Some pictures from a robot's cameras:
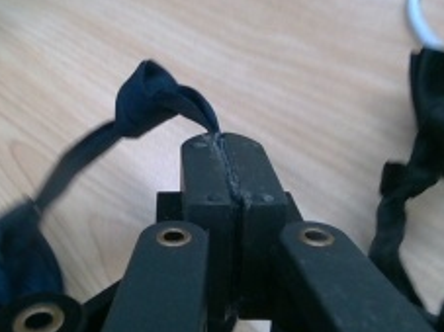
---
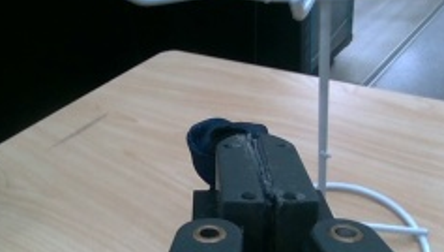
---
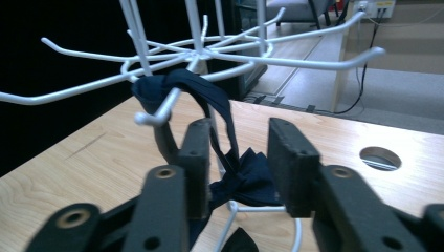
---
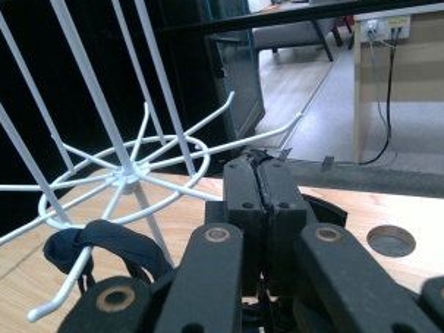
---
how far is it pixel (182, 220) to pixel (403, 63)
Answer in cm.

116.7

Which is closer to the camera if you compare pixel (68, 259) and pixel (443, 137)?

pixel (68, 259)

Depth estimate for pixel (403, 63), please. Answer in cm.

121.1

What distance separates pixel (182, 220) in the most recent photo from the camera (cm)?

46.1

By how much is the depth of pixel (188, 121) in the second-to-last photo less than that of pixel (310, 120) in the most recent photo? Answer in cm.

157.4

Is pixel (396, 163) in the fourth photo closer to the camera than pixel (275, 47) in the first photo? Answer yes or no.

no

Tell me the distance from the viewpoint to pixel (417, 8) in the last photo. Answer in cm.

108.9

